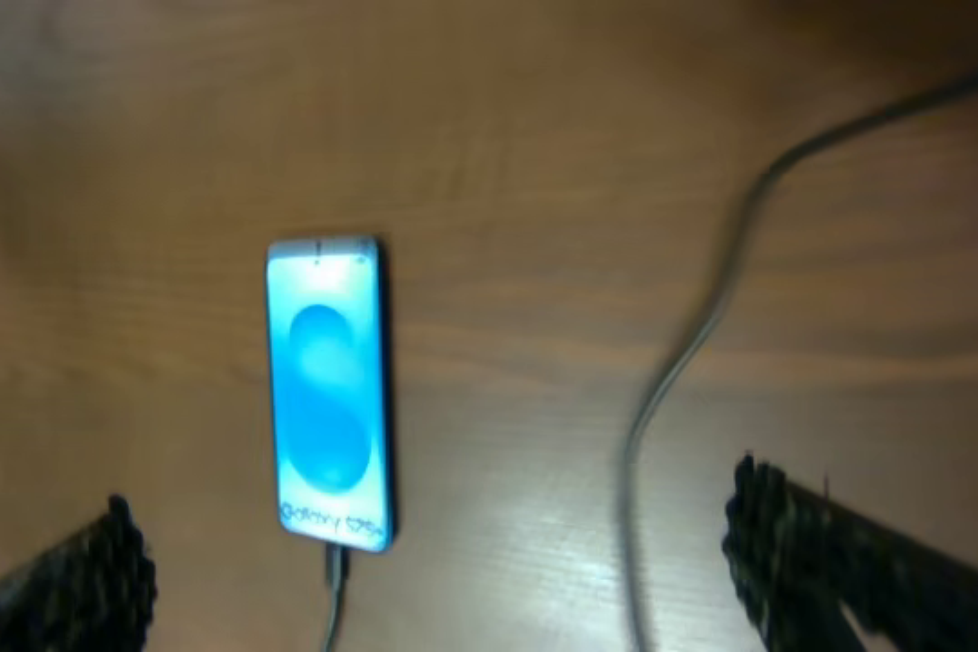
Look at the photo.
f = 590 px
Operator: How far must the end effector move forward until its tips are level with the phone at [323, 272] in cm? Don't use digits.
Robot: twenty-two centimetres
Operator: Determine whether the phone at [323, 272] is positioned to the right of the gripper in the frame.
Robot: no
